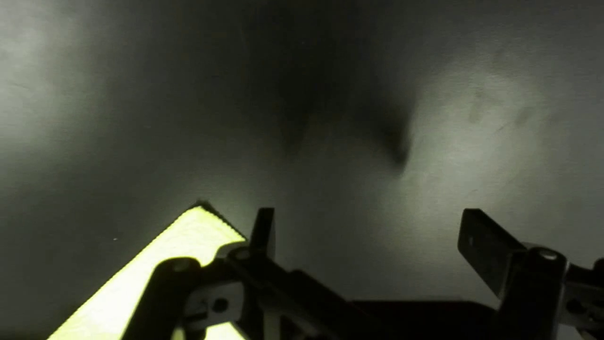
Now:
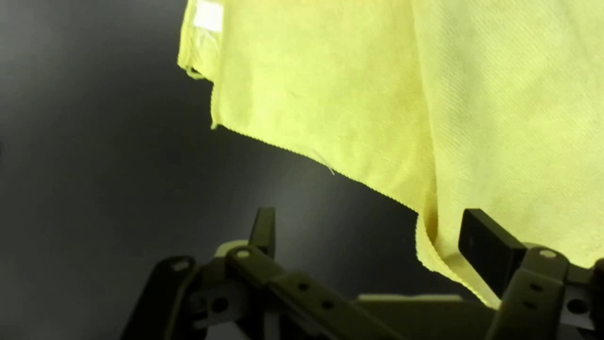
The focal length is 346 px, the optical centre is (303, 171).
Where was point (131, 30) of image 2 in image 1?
out of view
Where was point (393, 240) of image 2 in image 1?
out of view
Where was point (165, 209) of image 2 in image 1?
out of view
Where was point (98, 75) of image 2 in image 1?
out of view
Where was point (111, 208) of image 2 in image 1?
out of view
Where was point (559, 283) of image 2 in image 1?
on the gripper
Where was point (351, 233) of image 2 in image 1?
out of view
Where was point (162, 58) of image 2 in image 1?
out of view
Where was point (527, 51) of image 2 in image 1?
out of view
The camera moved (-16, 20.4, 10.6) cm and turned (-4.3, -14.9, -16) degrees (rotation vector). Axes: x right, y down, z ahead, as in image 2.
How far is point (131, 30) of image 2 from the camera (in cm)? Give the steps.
Match in image 1: out of view, so can't triangulate
Depth by eye ≈ 25.1 cm
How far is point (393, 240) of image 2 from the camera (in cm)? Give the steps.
Match in image 1: out of view, so can't triangulate
Depth by eye ≈ 26.6 cm
